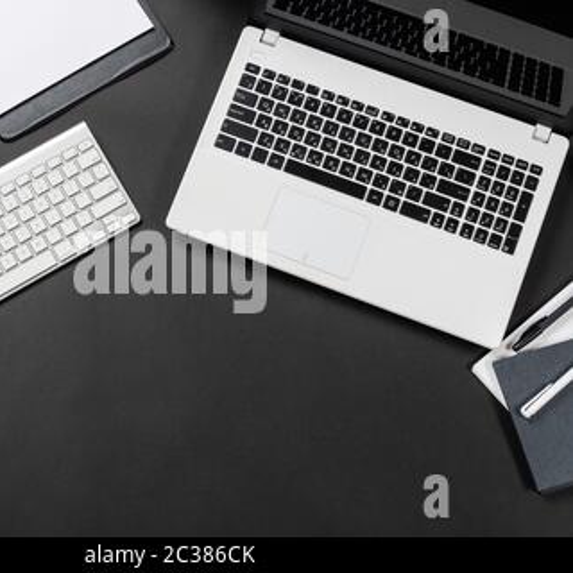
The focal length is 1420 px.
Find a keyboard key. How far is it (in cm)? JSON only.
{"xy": [324, 179], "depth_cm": 151.6}
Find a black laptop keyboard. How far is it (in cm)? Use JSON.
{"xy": [380, 158], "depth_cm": 151.8}
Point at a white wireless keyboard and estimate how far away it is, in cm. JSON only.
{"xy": [2, 235], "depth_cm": 152.4}
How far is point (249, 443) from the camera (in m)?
1.516
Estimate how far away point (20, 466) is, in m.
1.514
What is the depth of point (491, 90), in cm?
151.6
